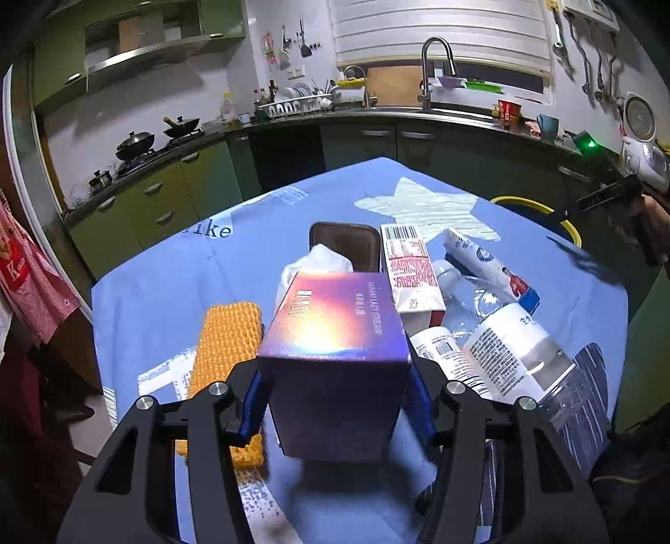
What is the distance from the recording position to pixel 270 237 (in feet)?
1.15

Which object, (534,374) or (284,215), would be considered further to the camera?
(284,215)

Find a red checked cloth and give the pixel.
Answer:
[29, 276]

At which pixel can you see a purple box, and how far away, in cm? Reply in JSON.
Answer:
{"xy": [335, 331], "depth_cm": 9.1}

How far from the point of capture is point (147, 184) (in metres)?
1.23

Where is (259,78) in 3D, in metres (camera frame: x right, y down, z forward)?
(-0.590, -1.601, 1.572)

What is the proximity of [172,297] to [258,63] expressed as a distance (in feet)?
7.13

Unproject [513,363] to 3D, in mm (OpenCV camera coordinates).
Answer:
(109, 53, 121)

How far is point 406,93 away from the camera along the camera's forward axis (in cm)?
114.1

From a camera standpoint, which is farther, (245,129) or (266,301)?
(245,129)

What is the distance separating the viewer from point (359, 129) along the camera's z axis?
3.196 ft

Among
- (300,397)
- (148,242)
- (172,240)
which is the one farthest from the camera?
(148,242)

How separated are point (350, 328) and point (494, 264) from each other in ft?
0.66

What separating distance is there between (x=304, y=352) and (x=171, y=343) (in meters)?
0.22

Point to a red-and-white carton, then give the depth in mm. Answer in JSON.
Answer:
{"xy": [409, 268], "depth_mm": 188}

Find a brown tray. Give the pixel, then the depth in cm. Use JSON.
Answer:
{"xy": [346, 243], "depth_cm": 23.0}

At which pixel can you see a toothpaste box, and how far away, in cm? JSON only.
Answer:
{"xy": [485, 263], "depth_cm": 22.4}

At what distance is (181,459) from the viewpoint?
0.13 m

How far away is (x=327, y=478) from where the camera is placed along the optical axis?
12.6 cm

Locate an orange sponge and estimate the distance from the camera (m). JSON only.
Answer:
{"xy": [228, 335], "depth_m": 0.192}

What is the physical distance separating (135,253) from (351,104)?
5.613ft

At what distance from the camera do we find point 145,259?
33.2cm

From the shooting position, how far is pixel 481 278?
22.7 centimetres
